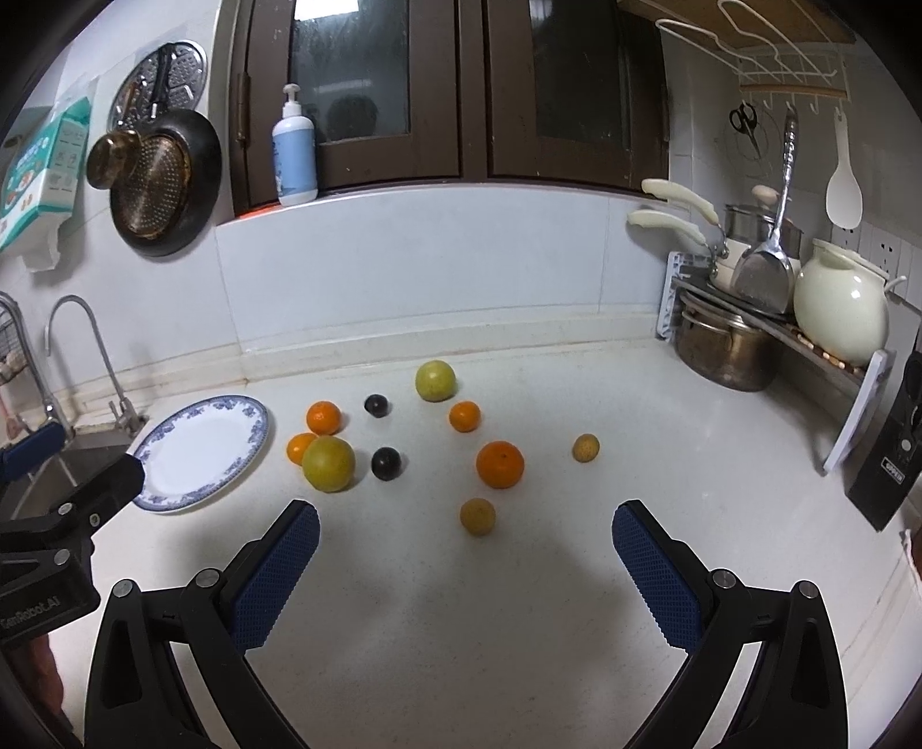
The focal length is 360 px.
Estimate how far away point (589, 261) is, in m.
0.499
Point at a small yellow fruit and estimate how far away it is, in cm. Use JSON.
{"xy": [478, 516], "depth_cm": 25.5}
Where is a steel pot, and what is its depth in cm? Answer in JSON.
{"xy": [715, 341], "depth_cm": 41.7}
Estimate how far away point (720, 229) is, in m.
0.384
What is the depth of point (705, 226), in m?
0.449
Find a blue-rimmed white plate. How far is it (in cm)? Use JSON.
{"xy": [196, 451], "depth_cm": 33.8}
